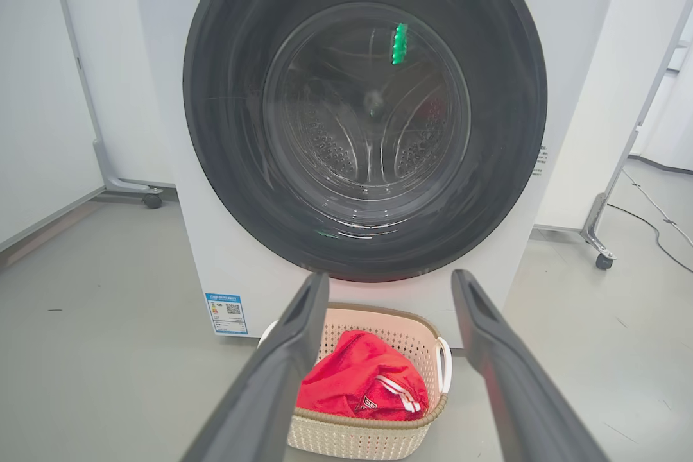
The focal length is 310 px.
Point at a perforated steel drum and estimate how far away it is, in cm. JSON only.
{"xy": [366, 140], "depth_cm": 48.8}
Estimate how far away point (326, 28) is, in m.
0.393
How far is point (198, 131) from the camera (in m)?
0.418
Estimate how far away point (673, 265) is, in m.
1.226
